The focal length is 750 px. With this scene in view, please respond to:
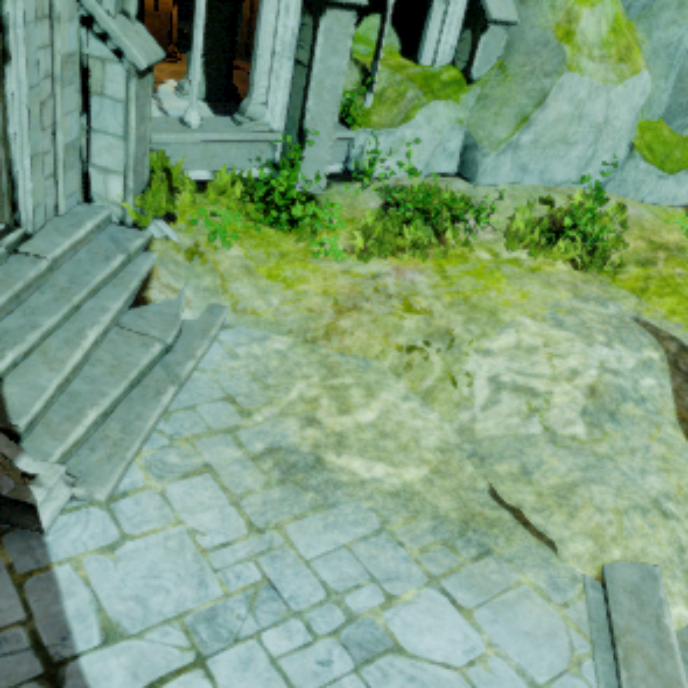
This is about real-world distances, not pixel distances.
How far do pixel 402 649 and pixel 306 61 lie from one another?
843 cm

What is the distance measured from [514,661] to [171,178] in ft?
25.0

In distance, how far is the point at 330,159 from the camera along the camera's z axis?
1193 centimetres

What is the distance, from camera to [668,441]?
8.46 m

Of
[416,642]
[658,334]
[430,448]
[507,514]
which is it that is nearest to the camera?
[416,642]

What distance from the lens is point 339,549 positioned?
22.1ft

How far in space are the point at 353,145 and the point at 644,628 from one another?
8692mm

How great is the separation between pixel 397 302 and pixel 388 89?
4.62 meters

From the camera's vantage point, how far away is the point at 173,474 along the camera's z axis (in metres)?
7.18

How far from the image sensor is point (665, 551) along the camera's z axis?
24.2 feet

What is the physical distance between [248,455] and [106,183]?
441cm

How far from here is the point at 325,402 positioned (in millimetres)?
8586

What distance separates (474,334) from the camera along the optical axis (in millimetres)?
9748

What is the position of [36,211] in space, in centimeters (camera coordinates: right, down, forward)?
(-355, -152, 901)

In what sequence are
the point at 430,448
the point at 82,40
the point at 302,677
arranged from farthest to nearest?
the point at 82,40
the point at 430,448
the point at 302,677

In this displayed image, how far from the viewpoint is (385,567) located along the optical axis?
6660 millimetres

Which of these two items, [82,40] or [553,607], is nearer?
[553,607]

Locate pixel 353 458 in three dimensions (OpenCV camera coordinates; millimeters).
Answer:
(120, 1230, 7845)

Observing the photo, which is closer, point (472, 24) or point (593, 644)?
point (593, 644)

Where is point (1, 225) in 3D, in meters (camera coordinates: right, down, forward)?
(-3.78, -1.29, 8.62)

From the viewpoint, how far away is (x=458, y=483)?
781cm

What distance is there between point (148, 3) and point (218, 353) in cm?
926

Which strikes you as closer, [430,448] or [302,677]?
[302,677]
